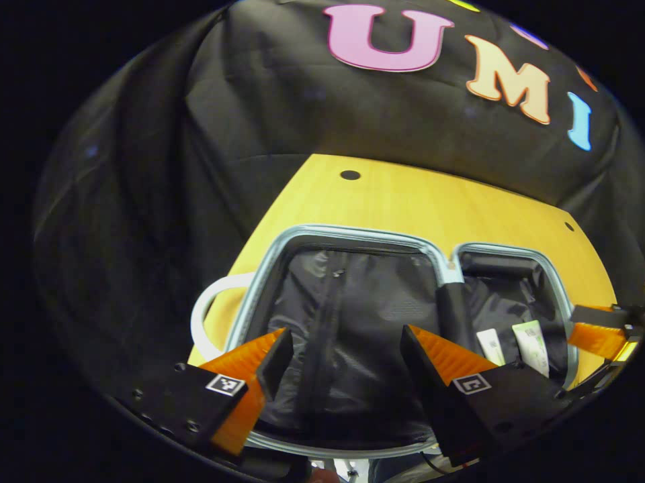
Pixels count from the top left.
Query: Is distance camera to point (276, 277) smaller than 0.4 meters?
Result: yep
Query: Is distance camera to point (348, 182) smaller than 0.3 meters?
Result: nope
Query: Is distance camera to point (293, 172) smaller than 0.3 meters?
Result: nope
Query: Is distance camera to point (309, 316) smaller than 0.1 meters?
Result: nope
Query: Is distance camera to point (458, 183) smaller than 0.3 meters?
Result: nope
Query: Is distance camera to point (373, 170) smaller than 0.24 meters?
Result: nope
